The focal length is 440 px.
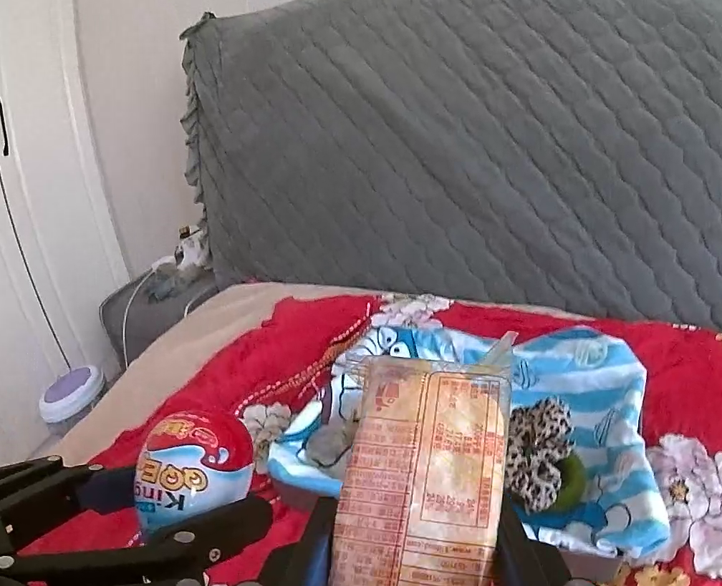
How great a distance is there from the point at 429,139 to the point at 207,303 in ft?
1.675

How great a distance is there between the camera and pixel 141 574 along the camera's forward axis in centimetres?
9.5

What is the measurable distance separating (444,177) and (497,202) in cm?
9.1

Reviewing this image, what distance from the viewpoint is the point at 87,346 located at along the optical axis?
140.0 centimetres

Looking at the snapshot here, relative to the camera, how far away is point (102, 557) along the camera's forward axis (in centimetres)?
9.2

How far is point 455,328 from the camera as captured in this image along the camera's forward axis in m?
0.582

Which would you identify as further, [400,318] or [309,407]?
[400,318]

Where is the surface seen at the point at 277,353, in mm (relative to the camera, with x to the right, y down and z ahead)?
(-113, 79, 583)

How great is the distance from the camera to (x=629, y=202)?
540mm

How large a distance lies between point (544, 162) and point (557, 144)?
0.034 m

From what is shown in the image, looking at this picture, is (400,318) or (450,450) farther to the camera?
(400,318)

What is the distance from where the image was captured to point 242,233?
880 mm

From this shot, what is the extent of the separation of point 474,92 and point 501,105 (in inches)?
1.79

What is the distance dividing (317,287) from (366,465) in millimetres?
713

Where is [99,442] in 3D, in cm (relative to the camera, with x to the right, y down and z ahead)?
(-36.4, 17.8, 49.8)

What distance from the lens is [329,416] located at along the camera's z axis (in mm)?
418

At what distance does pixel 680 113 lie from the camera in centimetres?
46.5

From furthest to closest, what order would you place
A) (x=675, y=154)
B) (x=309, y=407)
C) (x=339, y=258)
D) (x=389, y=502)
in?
(x=339, y=258) → (x=675, y=154) → (x=309, y=407) → (x=389, y=502)

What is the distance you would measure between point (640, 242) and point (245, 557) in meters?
0.635

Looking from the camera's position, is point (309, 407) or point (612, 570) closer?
point (612, 570)

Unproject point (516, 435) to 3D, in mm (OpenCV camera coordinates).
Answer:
(127, 114, 328)

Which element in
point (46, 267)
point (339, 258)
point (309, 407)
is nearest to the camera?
point (309, 407)

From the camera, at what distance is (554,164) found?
582 millimetres
